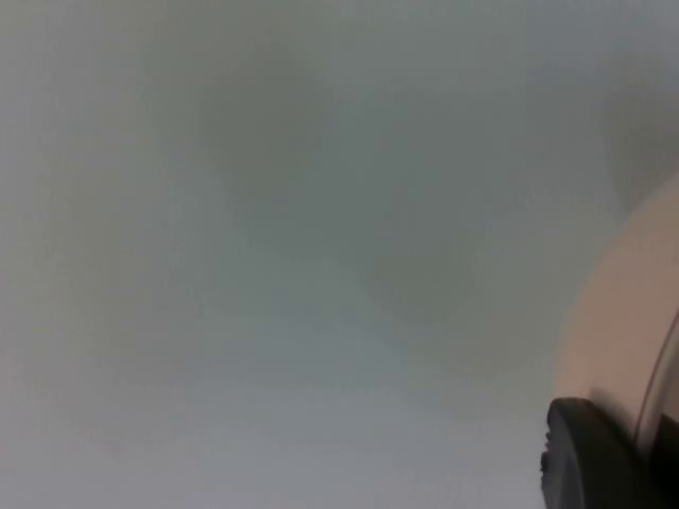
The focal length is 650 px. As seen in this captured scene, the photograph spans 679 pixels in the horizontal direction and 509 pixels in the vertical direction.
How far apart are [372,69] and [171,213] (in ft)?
0.342

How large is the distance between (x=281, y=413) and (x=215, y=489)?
4.5 cm

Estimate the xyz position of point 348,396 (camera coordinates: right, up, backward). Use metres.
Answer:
(0.002, -0.055, -0.277)

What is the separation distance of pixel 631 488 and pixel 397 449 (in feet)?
0.646

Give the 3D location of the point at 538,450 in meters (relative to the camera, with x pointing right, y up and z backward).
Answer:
(0.080, -0.076, -0.270)

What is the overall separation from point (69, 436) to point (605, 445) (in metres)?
0.258

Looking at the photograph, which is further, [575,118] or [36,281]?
[36,281]

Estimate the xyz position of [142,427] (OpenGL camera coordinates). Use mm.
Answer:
(-88, -71, -288)

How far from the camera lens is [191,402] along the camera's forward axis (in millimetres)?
285

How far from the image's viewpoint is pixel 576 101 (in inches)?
10.20

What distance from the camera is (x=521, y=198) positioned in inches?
10.37

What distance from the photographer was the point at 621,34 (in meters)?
0.256

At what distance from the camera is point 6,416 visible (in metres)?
0.295

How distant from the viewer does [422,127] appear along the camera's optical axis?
0.867ft

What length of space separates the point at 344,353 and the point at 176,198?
0.320 ft

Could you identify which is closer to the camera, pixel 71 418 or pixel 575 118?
pixel 575 118

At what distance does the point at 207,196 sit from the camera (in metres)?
0.278

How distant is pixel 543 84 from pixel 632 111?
0.036 metres

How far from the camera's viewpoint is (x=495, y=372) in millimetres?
269

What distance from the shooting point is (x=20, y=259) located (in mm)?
289
